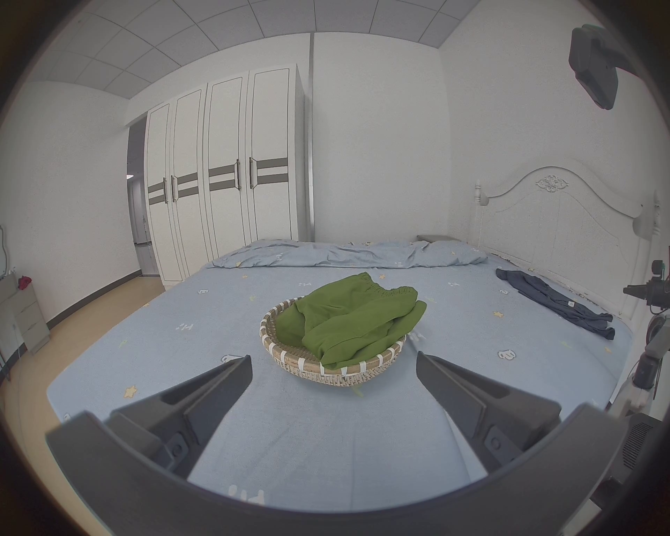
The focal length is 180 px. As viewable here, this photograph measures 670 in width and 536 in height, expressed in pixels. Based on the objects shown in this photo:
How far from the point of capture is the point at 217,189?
4.060 feet

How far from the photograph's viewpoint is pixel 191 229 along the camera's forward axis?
1337mm

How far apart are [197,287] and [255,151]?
1093 mm

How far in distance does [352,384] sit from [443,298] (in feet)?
1.575

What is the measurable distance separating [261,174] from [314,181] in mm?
632

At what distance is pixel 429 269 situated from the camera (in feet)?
2.767

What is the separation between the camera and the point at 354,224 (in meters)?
1.867

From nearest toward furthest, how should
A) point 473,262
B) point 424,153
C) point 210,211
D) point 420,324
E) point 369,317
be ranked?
point 369,317, point 420,324, point 473,262, point 210,211, point 424,153

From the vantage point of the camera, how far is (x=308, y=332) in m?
0.258

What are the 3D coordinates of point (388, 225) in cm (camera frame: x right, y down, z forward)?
(57.6, -45.5, 187.0)

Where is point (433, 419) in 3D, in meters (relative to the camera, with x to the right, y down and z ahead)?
(0.147, 0.227, 0.200)

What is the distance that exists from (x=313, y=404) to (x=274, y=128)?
1588 mm

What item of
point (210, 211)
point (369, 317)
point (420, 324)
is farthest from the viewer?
point (210, 211)

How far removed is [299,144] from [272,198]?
525mm

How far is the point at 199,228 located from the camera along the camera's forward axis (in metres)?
1.334

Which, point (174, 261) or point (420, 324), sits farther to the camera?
point (174, 261)

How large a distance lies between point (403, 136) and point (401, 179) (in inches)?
18.49

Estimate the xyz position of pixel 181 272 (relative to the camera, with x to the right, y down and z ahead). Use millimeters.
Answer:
(-1538, 40, 1475)

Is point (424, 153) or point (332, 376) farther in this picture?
point (424, 153)

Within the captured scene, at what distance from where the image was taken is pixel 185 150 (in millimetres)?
1103

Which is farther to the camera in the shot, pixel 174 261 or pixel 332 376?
pixel 174 261

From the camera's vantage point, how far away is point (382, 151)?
162.7 cm

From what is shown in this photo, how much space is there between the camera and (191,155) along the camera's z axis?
1.122 m
